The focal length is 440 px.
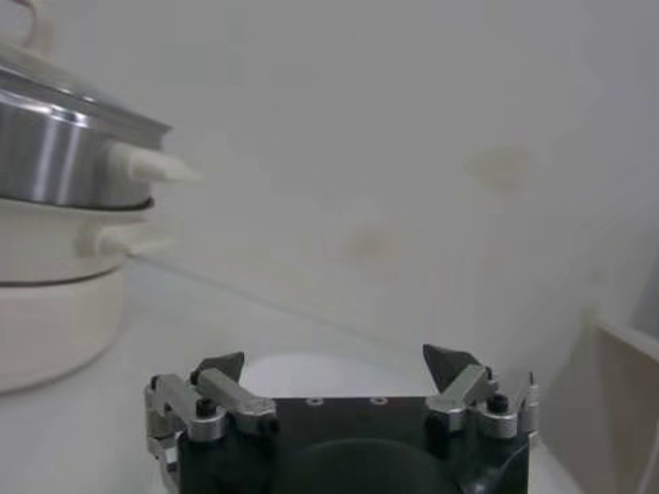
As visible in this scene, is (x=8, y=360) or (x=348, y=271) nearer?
(x=8, y=360)

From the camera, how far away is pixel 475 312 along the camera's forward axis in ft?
2.34

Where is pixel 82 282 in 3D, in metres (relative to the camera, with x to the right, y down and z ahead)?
(-0.187, 0.027, 0.326)

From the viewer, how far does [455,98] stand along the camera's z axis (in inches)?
26.05

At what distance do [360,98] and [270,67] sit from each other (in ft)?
0.47

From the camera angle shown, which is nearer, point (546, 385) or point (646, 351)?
point (646, 351)

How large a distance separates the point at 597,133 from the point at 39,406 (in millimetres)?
764

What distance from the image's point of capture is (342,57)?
65.6 cm

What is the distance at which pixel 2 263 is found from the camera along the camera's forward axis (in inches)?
10.75

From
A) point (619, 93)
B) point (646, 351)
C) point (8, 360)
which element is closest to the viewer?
point (8, 360)

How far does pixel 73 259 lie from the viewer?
308mm

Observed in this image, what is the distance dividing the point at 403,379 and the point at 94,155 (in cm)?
45.1

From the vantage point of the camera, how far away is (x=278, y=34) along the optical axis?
0.66m

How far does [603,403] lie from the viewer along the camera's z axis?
70.6 centimetres

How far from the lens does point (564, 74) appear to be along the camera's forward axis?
0.66 m

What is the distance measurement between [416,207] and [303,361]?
1.037ft

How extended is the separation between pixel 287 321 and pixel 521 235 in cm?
38.4

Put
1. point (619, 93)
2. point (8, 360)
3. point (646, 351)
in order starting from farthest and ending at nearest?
1. point (619, 93)
2. point (646, 351)
3. point (8, 360)

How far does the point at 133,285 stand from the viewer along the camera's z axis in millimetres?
599

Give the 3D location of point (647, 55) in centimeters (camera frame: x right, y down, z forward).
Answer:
(45.8, -27.5, 65.0)

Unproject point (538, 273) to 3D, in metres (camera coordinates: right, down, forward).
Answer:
(0.329, 0.041, 0.703)

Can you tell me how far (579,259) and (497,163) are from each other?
0.663 feet
